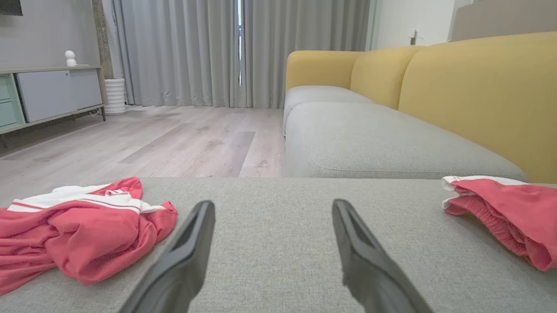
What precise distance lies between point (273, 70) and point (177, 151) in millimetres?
2087

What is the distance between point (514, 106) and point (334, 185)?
70.9cm

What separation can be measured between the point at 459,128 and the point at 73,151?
2.123 m

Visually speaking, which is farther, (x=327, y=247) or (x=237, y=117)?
(x=237, y=117)

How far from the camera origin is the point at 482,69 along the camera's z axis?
3.319 ft

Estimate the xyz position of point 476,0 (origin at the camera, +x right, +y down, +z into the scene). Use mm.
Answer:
(1084, -857, 1690)

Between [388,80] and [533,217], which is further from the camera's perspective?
[388,80]

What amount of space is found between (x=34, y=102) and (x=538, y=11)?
2.734 meters

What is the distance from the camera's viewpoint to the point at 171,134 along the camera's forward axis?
2371 millimetres

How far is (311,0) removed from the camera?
3463 millimetres

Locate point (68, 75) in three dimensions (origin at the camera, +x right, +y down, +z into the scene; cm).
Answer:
(-160.4, -61.6, 224.9)

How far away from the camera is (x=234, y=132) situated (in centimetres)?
242.5

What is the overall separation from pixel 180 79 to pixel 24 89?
6.444ft

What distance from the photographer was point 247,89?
371.9 centimetres

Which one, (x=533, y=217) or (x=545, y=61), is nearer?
(x=533, y=217)

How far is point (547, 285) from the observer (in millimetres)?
257

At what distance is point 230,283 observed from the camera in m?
0.255

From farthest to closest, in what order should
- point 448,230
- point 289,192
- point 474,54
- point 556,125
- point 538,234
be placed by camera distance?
1. point 474,54
2. point 556,125
3. point 289,192
4. point 448,230
5. point 538,234

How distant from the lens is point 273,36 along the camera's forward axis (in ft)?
11.684

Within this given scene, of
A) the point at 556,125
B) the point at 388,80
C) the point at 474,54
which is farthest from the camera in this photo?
the point at 388,80

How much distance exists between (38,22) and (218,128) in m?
1.672

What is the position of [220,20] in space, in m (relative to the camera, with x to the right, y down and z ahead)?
(-0.664, -1.548, 3.522)

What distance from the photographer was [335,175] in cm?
70.5
